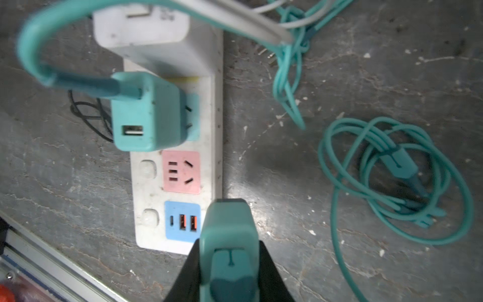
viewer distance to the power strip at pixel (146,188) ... 150 mm.
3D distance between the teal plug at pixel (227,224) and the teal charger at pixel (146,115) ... 67 mm.
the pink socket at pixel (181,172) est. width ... 33 mm.
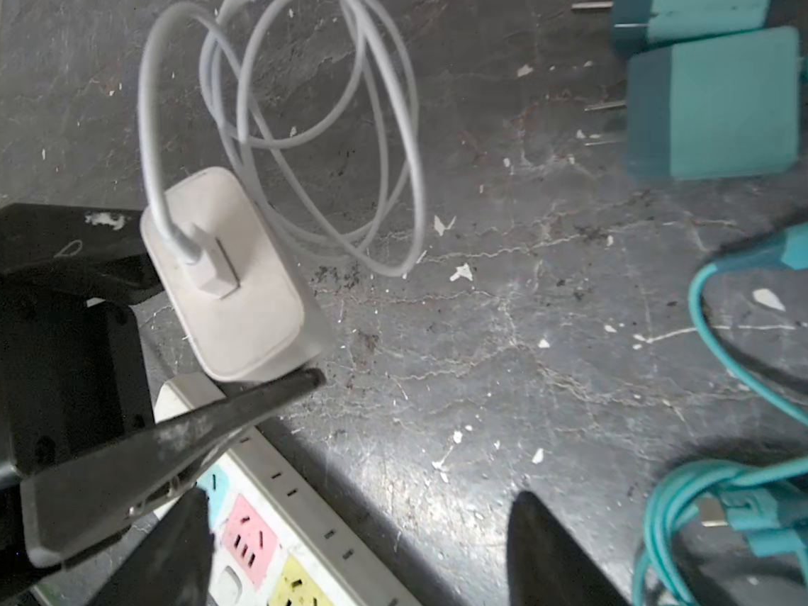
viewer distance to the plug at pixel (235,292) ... 108 mm.
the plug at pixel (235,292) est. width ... 28 mm.
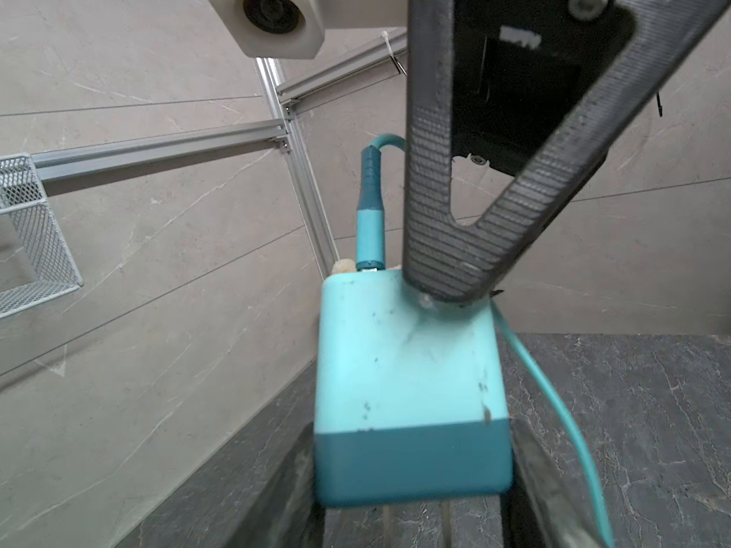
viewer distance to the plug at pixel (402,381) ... 81 mm.
